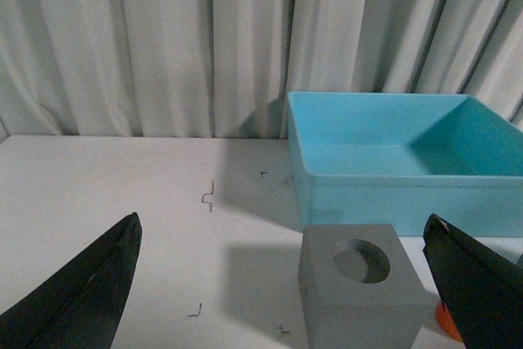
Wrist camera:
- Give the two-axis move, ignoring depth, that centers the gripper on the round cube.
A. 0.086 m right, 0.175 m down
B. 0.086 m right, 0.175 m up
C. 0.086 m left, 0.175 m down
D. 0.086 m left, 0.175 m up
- A
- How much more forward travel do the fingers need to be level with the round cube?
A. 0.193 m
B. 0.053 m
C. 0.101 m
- C
